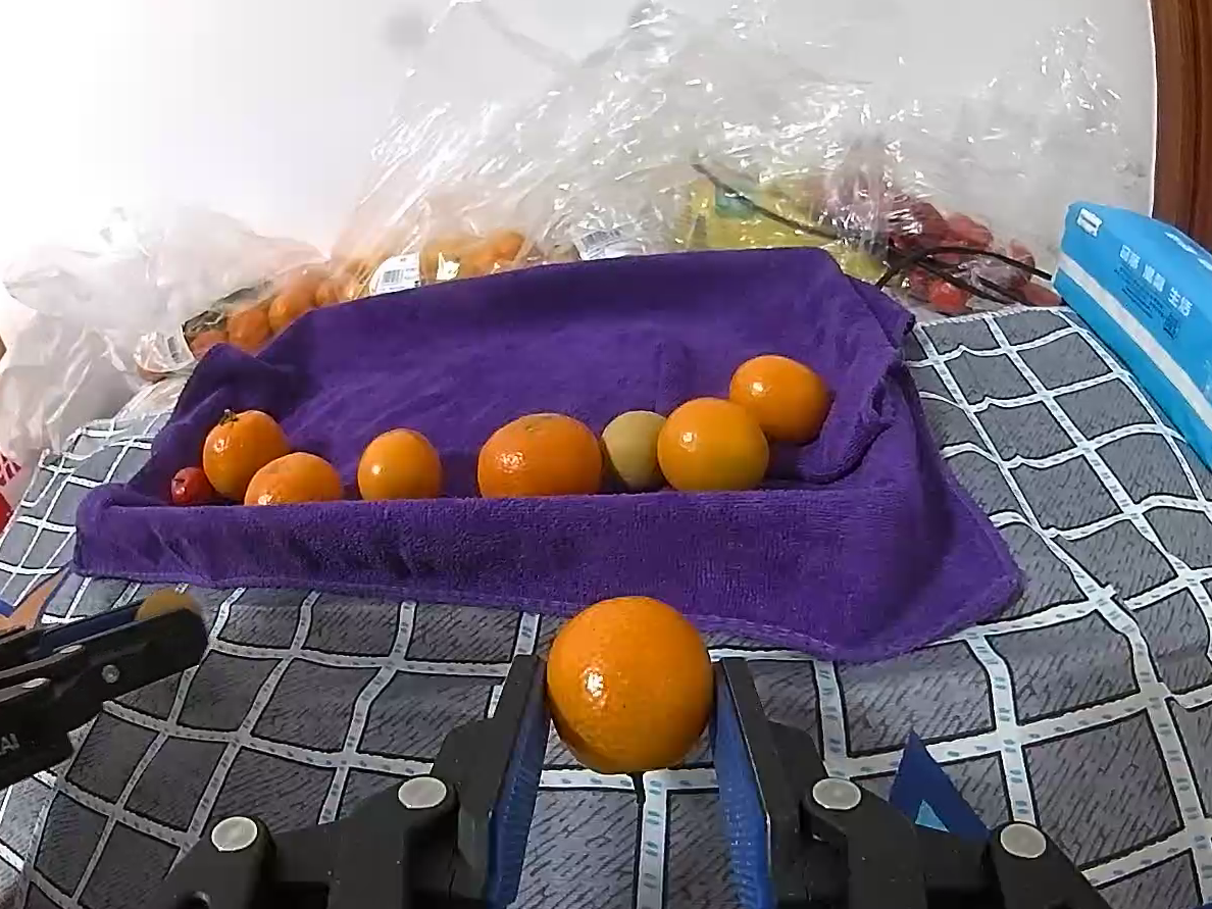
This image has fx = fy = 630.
Input: A rangefinder aimed at the yellowish fruit at (636,448) accidentally measured the orange at (629,684) instead. Is the resulting reading for the yellowish fruit at (636,448) too low or too high?
Output: too low
Input: A time-of-flight sensor at the camera times light round trips. Which gives the shorter round trip: the orange at (629,684) or the yellowish fruit at (636,448)?
Output: the orange
